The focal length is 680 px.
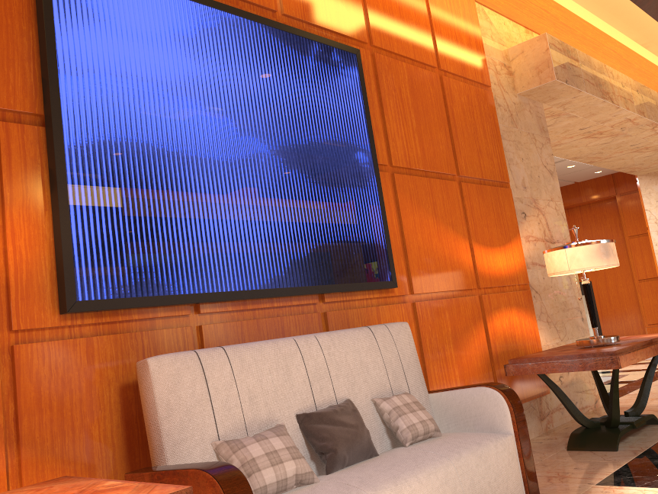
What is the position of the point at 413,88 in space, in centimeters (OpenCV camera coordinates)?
(57, -107, 454)

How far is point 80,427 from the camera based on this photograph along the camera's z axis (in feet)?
7.88

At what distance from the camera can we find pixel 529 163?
19.0ft

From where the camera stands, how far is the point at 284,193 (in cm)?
334

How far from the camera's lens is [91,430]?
2.43 meters

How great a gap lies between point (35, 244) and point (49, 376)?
1.55 ft

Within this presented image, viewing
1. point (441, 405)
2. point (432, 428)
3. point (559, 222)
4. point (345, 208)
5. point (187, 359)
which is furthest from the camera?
point (559, 222)

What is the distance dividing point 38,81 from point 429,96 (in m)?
2.85

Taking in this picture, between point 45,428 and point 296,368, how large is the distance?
1.00 meters

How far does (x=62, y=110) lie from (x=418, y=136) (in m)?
2.53

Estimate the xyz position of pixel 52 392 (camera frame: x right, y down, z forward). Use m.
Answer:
(-0.97, 0.51, 2.35)

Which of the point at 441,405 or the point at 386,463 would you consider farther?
the point at 441,405

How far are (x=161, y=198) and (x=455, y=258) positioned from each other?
233 centimetres

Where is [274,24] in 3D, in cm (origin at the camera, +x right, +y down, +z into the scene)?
(-29, -118, 351)

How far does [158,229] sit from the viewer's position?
2740mm

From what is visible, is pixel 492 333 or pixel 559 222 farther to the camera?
pixel 559 222

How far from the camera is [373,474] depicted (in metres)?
2.57

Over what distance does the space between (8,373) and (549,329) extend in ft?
14.0

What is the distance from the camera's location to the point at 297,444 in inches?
107

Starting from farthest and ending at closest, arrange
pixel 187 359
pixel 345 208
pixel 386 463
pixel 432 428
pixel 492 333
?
pixel 492 333
pixel 345 208
pixel 432 428
pixel 386 463
pixel 187 359

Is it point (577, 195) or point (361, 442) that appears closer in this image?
point (361, 442)

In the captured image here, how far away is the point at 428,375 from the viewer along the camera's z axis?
4.03m

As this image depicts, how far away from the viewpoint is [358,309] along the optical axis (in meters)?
3.67
